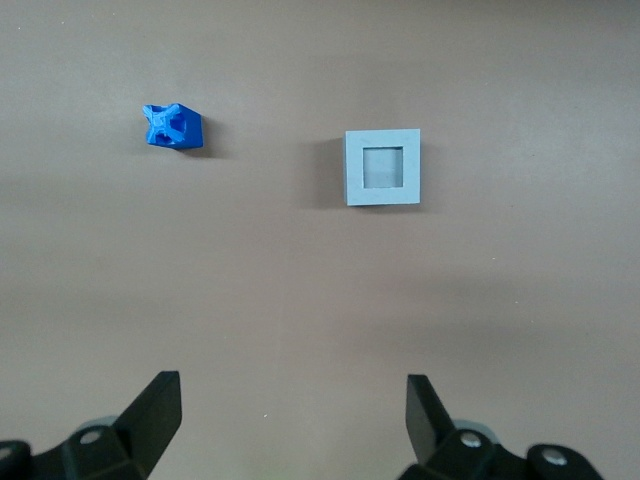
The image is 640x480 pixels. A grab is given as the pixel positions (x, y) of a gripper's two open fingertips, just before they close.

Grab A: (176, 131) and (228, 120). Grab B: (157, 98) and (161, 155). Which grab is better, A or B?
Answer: B

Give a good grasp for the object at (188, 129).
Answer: [[160, 96], [175, 156]]

